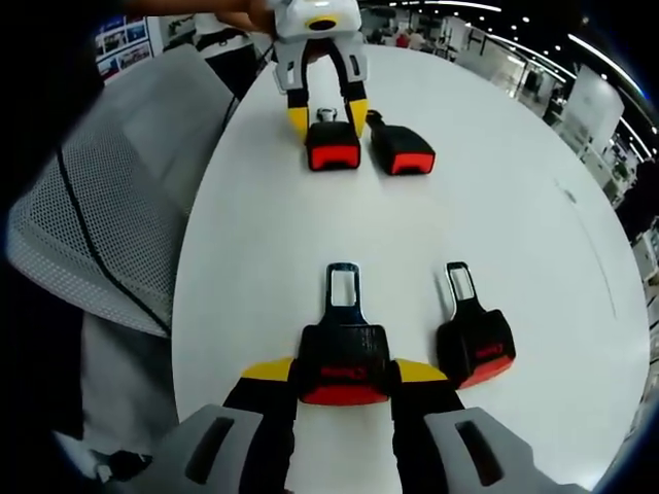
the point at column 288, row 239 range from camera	172 millimetres.
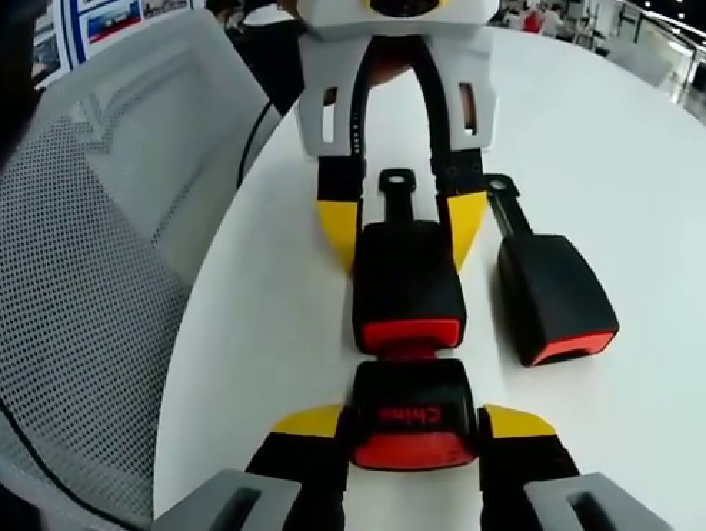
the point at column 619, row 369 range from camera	116 millimetres.
